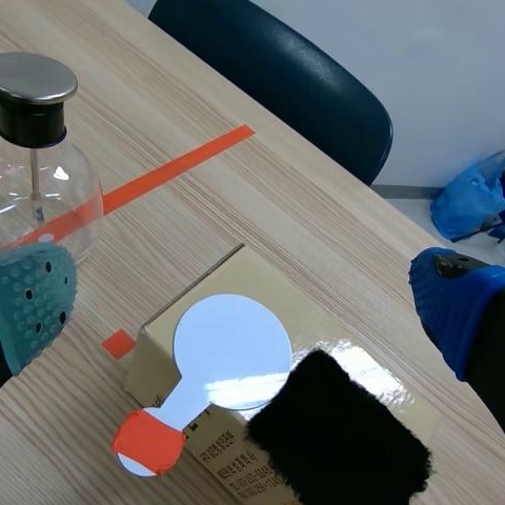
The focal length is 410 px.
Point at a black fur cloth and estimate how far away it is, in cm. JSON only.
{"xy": [343, 436], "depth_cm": 22.1}
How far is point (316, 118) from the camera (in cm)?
60.3
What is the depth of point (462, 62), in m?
1.315
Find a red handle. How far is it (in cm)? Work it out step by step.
Pixel: (149, 441)
Endpoints: (120, 426), (178, 457)
Apparent span = √((178 - 120)² + (457 - 426)²) = 66 px
Physical span ≈ 3.1 cm
Distance from the camera = focal length × physical span / apparent span = 410 × 3.1 / 66 = 19.3 cm
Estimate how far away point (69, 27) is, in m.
0.549
